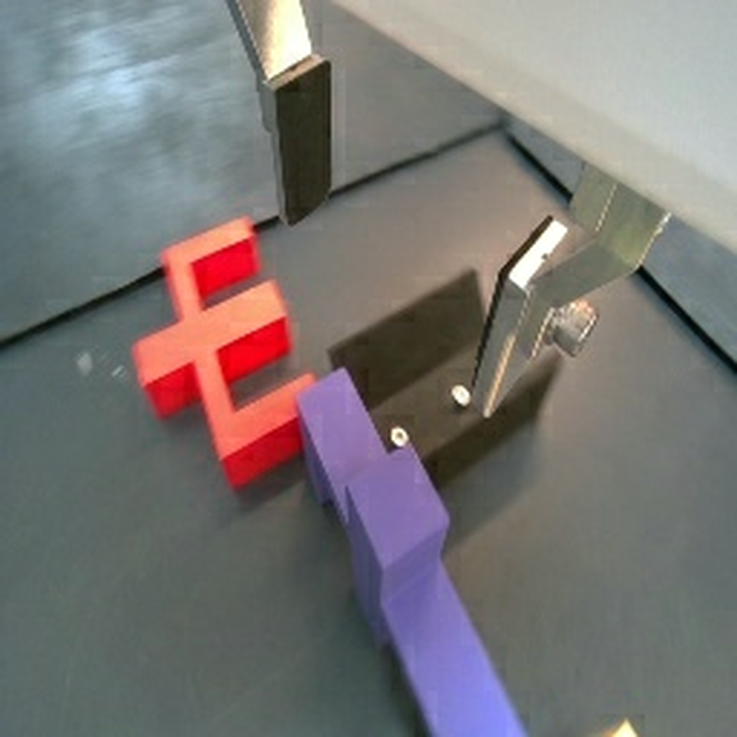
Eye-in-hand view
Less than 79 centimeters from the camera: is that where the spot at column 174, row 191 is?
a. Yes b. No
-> a. Yes
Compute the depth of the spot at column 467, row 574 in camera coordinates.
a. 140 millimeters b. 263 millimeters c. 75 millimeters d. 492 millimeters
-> b. 263 millimeters
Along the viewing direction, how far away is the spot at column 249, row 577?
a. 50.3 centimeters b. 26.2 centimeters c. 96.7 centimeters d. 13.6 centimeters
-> b. 26.2 centimeters
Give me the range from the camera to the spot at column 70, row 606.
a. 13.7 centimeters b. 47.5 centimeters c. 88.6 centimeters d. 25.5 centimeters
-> d. 25.5 centimeters
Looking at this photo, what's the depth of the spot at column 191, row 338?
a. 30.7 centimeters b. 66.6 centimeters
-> a. 30.7 centimeters
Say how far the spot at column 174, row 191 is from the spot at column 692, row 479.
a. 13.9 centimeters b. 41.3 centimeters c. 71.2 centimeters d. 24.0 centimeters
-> b. 41.3 centimeters
